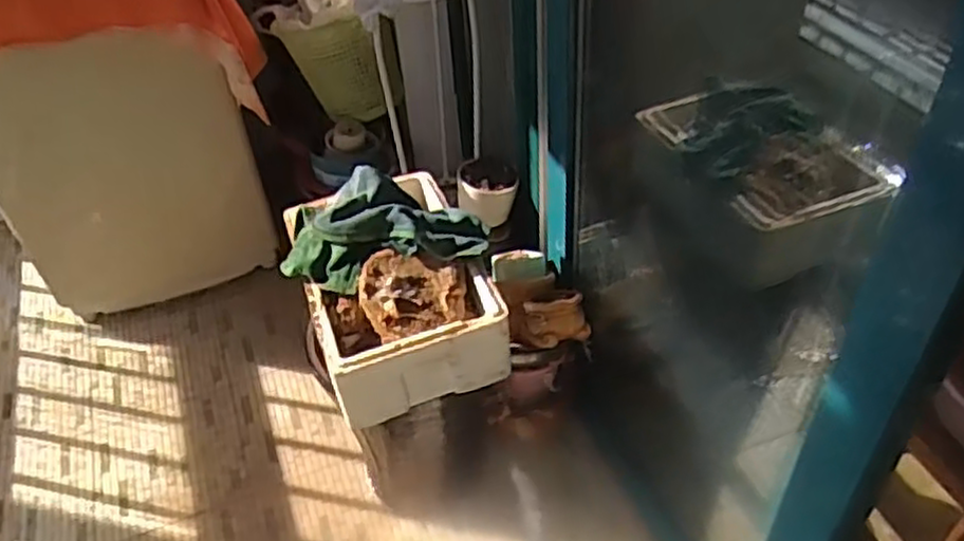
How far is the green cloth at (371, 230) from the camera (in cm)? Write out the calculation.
Endpoints: (293, 243), (488, 243)
Real size ≈ 30.3 cm
Size in pixels = 488 - 293 = 195 px
Focal length ≈ 770 px
Distance = focal length × real size / size in pixels = 770 × 30.3 / 195 = 119.6 cm
